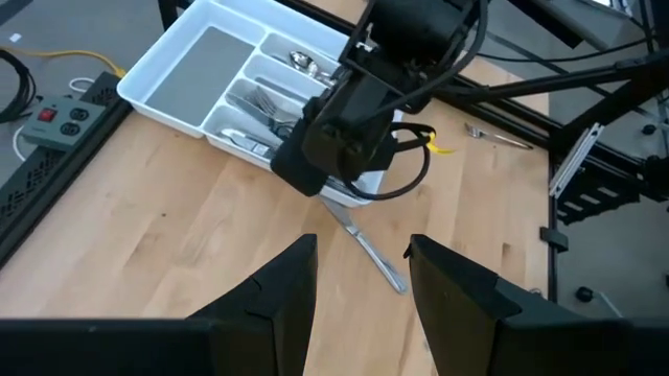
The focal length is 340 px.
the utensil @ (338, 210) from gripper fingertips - 0.409 metres.
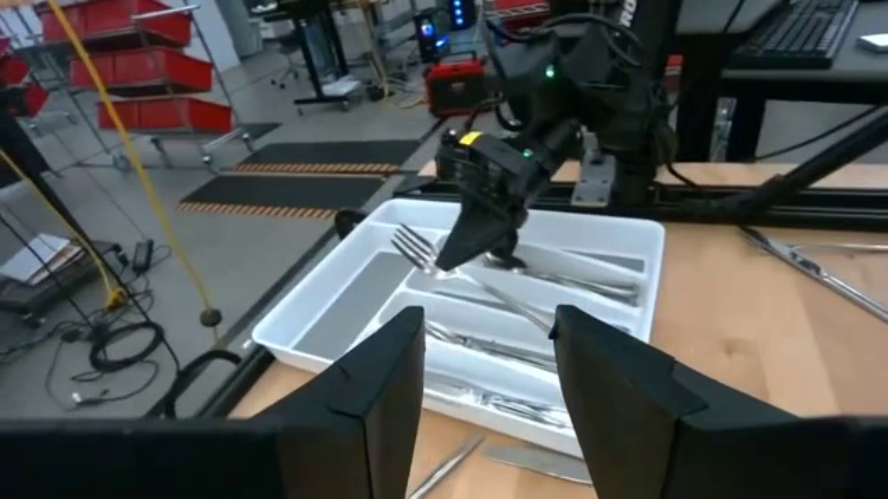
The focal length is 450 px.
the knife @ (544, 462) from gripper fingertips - 0.305 metres.
